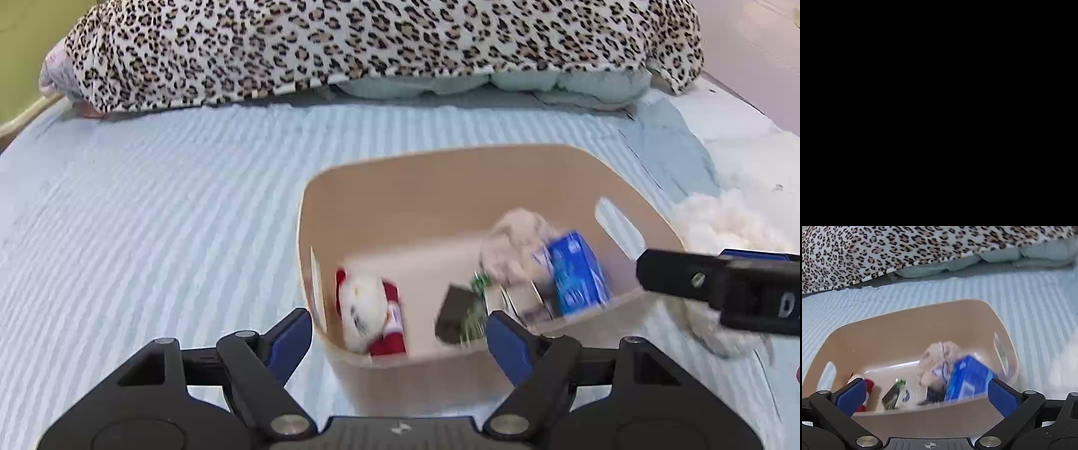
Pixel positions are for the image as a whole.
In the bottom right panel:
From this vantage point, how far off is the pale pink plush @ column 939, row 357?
approx. 329 millimeters
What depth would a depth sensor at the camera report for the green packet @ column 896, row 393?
approx. 326 millimeters
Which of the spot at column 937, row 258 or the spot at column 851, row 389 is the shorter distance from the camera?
the spot at column 851, row 389
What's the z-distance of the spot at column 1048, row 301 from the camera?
approx. 479 millimeters
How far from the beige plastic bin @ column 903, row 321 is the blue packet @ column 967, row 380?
approx. 160 millimeters
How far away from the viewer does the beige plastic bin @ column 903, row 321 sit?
approx. 368 millimeters
